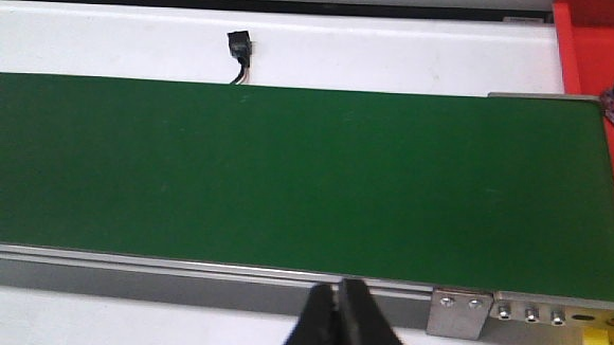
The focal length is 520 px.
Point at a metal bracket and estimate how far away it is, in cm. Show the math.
Position in the image: (459, 311)
Edges: (430, 310), (486, 317)
Span in pixels = sqrt((486 - 430)**2 + (317 - 310)**2) = 56 px
Real span ~ 3.2 cm
Depth = focal length * real span / span in pixels = 520 * 3.2 / 56 = 29.7 cm
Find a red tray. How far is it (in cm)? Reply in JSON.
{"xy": [598, 17], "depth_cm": 49.7}
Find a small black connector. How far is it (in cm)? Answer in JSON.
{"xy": [238, 39], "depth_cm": 51.3}
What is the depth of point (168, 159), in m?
0.359
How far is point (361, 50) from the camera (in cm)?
51.4
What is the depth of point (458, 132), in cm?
35.5
